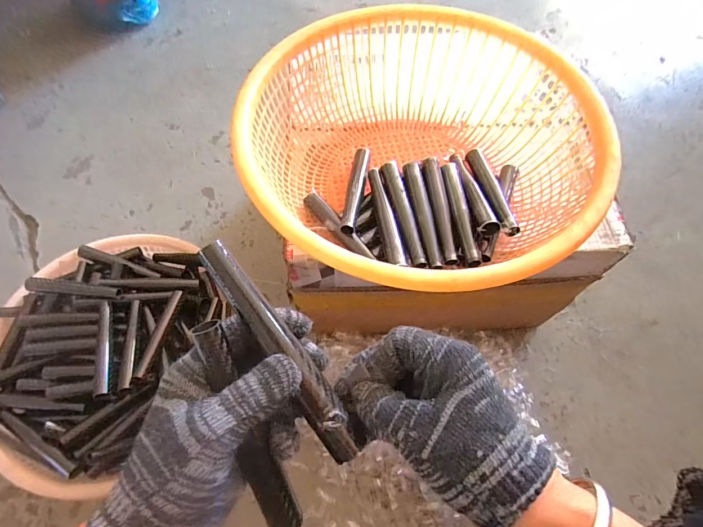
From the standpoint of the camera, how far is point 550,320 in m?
0.764

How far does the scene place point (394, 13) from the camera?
534 millimetres

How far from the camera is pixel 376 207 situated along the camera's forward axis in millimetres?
481

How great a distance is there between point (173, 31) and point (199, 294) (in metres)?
0.886

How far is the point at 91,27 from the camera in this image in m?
1.103

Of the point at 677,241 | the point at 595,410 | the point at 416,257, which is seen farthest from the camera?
the point at 677,241

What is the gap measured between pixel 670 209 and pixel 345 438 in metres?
0.976

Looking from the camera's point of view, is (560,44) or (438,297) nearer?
(438,297)

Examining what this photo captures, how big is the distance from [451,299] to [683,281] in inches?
20.09

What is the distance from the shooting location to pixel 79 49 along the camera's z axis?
3.540ft

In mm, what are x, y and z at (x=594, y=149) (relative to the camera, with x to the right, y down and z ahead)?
(264, -122, 437)

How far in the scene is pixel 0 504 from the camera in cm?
60.8

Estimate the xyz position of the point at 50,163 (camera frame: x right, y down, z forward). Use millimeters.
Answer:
(-697, -229, 919)

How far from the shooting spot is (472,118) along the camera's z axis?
58.7 centimetres

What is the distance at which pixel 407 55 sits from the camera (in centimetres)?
57.0

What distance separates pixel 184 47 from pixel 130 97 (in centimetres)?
22.1

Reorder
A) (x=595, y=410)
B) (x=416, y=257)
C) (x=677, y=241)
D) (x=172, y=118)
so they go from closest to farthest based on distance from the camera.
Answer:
(x=416, y=257)
(x=595, y=410)
(x=677, y=241)
(x=172, y=118)

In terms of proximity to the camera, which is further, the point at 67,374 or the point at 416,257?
the point at 67,374

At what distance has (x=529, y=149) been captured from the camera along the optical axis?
536 mm

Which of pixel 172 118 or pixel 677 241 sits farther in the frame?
pixel 172 118

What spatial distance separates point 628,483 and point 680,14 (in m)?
1.340

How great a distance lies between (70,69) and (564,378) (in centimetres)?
137.6

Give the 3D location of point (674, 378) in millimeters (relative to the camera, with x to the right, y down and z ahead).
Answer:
(599, 215, 733)
